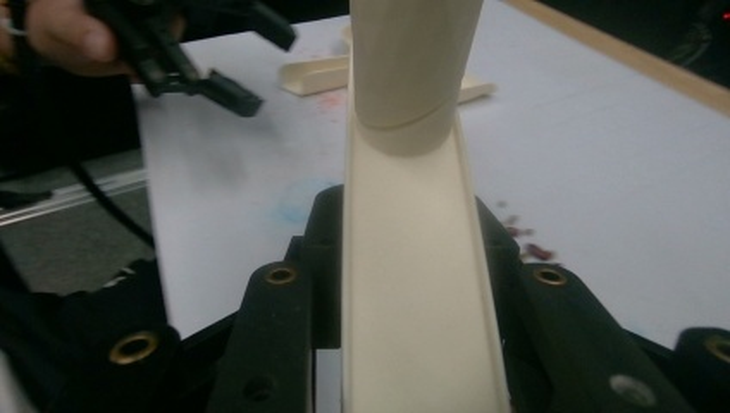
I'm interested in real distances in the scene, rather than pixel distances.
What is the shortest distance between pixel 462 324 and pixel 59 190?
147.1 centimetres

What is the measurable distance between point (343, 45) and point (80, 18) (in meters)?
0.255

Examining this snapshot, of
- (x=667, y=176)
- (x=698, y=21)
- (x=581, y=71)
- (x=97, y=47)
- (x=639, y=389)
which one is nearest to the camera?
(x=639, y=389)

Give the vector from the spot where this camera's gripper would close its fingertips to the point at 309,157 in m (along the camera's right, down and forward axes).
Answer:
(-0.053, -0.046, 0.190)

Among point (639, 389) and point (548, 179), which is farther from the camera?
point (548, 179)

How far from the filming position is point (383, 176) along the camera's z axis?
3.61 inches

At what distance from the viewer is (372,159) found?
3.74 inches

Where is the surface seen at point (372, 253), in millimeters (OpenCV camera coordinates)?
(2, 10, 79)

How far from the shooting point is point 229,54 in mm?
414

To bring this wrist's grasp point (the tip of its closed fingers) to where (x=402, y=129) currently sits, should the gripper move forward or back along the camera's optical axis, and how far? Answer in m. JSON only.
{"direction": "back", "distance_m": 0.019}

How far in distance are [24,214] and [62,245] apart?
0.594 ft

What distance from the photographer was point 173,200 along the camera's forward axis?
26.9cm

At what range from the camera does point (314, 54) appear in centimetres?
42.0

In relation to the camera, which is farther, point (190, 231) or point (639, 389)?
point (190, 231)

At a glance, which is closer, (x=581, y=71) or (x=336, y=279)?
(x=336, y=279)

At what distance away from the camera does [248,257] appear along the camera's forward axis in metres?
0.236

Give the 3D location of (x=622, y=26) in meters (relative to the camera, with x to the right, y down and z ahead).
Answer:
(0.894, -0.622, 1.285)

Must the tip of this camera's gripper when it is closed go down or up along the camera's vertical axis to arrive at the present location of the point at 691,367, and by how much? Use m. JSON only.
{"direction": "down", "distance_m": 0.019}

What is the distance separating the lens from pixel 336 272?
0.080m

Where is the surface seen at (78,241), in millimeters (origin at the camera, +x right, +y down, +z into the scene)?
(-814, 102, 1057)

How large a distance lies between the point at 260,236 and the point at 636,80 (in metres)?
0.418

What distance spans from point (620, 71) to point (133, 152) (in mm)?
1380

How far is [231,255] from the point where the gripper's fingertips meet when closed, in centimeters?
15.8

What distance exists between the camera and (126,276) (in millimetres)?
313

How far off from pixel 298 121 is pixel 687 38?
1847 millimetres

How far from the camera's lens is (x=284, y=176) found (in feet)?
0.939

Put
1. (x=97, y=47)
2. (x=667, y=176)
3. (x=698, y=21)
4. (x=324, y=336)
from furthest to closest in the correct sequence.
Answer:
1. (x=698, y=21)
2. (x=667, y=176)
3. (x=97, y=47)
4. (x=324, y=336)
